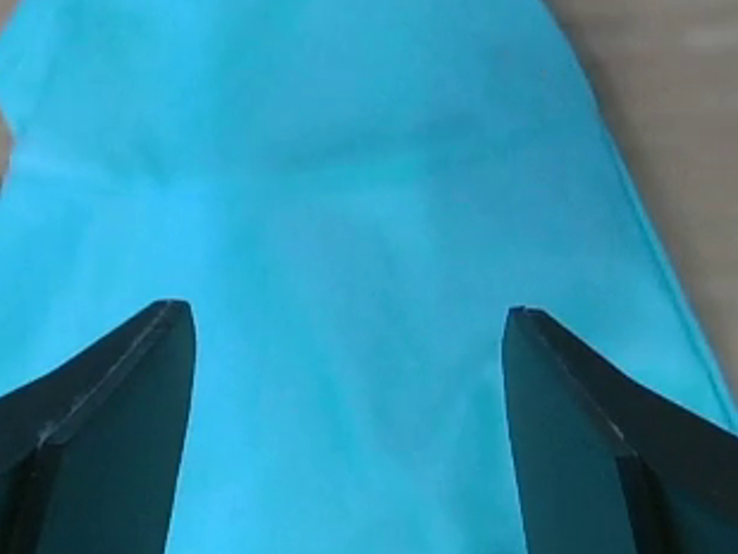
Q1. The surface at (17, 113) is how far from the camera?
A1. 30.1 cm

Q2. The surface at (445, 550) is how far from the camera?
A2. 25.9 cm

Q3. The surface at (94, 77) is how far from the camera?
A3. 28.8 cm

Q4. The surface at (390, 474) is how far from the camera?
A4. 26.6 cm

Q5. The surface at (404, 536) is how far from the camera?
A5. 26.5 cm

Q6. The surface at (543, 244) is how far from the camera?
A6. 24.3 cm

